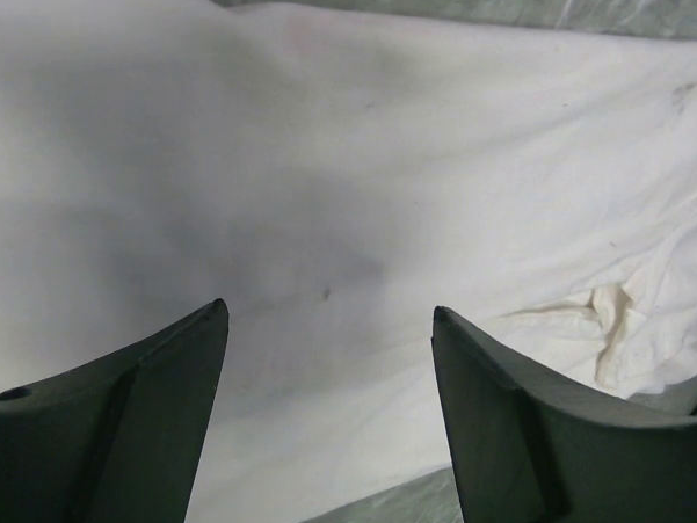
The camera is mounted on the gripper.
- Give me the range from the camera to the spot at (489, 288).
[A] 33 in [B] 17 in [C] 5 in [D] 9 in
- D
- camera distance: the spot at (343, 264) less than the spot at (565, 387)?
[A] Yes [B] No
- B
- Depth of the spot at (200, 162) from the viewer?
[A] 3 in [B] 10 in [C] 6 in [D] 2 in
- C
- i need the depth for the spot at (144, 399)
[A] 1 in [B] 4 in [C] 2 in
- B
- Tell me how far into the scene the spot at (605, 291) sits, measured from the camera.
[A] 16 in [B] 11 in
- B
